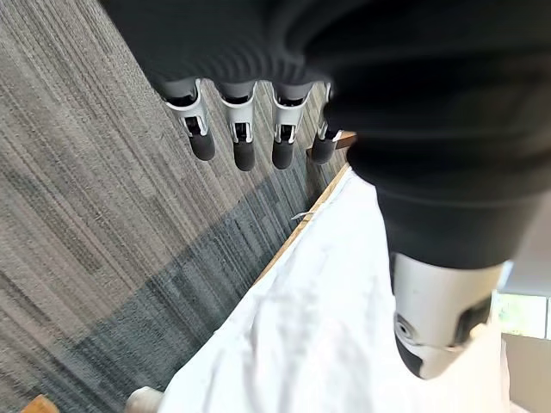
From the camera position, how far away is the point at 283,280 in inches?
16.08

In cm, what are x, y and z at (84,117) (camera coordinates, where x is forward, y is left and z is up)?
(52.0, 37.9, 20.2)

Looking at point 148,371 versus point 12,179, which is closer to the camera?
point 12,179

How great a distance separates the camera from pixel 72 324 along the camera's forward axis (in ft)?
1.588

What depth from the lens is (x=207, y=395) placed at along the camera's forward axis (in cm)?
30.3

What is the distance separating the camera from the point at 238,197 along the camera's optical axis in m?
0.789

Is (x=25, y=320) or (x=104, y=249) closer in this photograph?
(x=25, y=320)

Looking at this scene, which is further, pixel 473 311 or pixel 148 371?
pixel 148 371

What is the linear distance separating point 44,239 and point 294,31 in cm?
58.9

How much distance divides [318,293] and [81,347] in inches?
17.83

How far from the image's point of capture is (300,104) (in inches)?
5.33

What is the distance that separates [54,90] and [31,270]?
0.323 meters

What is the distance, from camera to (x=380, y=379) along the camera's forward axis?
253mm

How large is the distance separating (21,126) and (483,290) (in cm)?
64.9

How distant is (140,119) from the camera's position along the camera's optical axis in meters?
0.593

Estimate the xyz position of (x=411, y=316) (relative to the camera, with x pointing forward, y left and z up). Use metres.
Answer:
(0.076, -0.037, -0.027)

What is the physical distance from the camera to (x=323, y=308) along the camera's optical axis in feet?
1.099

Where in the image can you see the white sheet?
[328,327]
